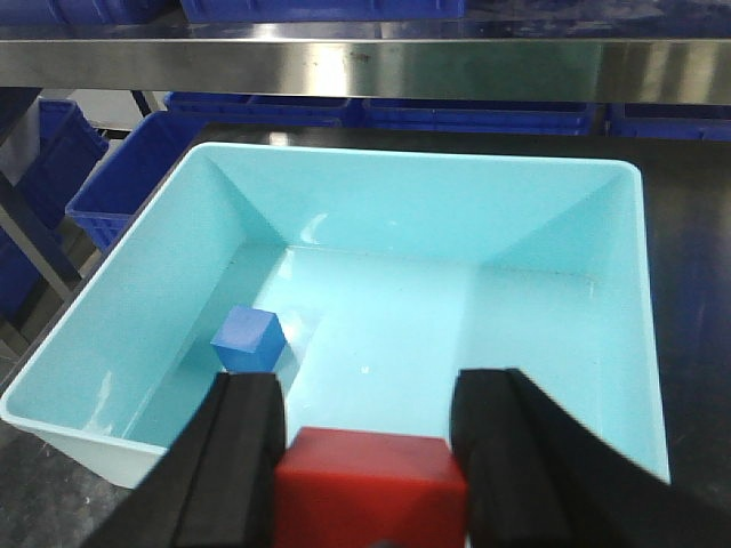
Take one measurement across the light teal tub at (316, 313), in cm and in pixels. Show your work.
Real size ~ 32.5 cm
Edges: (61, 318), (650, 308)
Size in the image = sqrt((650 - 61)**2 + (318 - 308)**2) = 589 px
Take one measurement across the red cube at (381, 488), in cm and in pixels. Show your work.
Real size ~ 3.1 cm
Edges: (275, 488), (465, 488)
Size in the image = 465 - 275 = 190 px
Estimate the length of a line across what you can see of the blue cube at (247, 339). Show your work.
Real size ~ 5.3 cm
Edges: (211, 339), (286, 339)
Size in the image = 286 - 211 = 75 px
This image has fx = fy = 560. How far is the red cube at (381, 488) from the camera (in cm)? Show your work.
Distance = focal length * real size / size in the image = 560 * 3.1 / 190 = 9.1 cm
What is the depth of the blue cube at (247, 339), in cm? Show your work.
Distance = focal length * real size / size in the image = 560 * 5.3 / 75 = 39.6 cm
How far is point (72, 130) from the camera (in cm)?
145.1
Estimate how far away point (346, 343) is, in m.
0.410
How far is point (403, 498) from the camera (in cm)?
9.2
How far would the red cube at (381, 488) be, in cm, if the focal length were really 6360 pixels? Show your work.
Distance = focal length * real size / size in the image = 6360 * 3.1 / 190 = 103.8 cm
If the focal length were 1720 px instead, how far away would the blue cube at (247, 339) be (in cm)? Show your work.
Distance = focal length * real size / size in the image = 1720 * 5.3 / 75 = 121.5 cm
